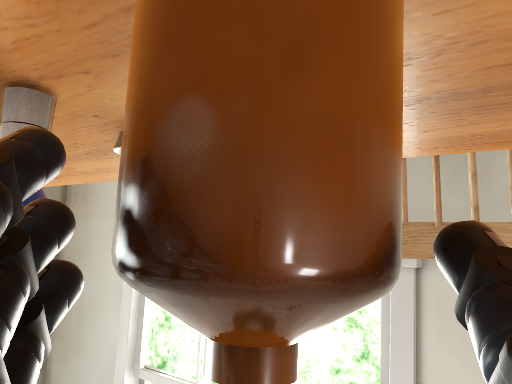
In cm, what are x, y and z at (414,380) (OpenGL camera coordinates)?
(43.8, -52.1, -117.3)

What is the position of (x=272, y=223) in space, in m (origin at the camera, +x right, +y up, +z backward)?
(0.004, -0.008, -0.102)

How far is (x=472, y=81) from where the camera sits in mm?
288

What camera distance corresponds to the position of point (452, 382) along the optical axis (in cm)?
113.0

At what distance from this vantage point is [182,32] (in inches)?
4.50

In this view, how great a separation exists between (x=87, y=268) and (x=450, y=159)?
177.1 centimetres

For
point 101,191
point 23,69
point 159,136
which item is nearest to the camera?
point 159,136

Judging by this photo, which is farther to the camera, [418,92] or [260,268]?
[418,92]

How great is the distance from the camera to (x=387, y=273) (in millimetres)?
117

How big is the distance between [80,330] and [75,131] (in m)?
1.93

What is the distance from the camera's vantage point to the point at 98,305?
2067 mm

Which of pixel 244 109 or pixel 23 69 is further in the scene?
pixel 23 69

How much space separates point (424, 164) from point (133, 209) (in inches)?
49.43

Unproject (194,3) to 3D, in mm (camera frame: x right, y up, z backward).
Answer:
(-17, 51, -114)

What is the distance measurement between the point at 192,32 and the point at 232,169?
0.130 ft

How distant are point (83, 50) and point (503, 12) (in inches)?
9.49

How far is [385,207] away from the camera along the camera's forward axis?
0.386 feet

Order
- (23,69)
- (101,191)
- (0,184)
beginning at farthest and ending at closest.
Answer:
(101,191)
(23,69)
(0,184)

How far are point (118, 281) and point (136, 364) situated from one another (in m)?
0.38

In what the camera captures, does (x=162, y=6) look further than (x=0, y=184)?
Yes

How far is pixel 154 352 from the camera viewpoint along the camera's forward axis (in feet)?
22.00

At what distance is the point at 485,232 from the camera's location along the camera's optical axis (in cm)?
12.7

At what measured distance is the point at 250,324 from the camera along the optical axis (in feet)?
0.38
